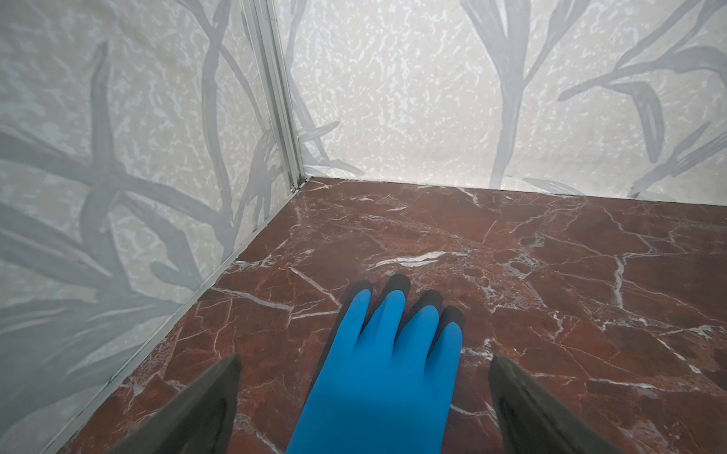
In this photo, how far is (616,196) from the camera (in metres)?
0.415

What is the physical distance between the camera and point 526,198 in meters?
0.396

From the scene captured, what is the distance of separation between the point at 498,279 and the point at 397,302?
5.20 inches

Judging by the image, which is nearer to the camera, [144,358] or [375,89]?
[144,358]

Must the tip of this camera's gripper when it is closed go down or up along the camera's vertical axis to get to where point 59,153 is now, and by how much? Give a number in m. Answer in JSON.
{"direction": "up", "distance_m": 0.107}

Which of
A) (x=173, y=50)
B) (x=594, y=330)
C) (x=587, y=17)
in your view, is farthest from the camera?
(x=587, y=17)

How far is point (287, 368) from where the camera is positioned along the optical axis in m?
0.211

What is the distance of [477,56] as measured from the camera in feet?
1.218

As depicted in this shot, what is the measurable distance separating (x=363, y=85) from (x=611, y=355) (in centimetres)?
43.8

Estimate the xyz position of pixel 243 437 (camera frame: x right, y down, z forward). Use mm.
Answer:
(-81, 137, 175)

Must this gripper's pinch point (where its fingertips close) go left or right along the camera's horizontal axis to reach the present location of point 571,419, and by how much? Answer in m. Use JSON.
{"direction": "right", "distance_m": 0.052}

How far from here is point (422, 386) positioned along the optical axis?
173 millimetres

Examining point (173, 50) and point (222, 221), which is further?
point (222, 221)

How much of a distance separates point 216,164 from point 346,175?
0.787ft

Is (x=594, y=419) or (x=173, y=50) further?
(x=173, y=50)

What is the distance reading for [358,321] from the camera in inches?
8.01

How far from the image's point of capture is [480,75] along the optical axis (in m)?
0.382

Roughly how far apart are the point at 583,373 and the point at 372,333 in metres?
0.165

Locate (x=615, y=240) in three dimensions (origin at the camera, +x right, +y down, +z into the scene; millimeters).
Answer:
(308, 17, 309)

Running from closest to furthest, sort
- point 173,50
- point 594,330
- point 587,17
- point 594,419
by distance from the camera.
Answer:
point 594,419 < point 594,330 < point 173,50 < point 587,17

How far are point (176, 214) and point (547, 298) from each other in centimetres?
42.6

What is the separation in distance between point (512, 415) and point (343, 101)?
0.461 meters

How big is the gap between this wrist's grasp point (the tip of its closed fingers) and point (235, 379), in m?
0.047

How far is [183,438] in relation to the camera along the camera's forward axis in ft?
0.222

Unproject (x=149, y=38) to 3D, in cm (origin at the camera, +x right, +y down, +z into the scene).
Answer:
(-22.6, -18.6, 27.0)

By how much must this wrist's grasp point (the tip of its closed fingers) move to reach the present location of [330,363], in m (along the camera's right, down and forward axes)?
(-0.023, 0.044, 0.091)

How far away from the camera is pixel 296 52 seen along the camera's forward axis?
42.7 centimetres
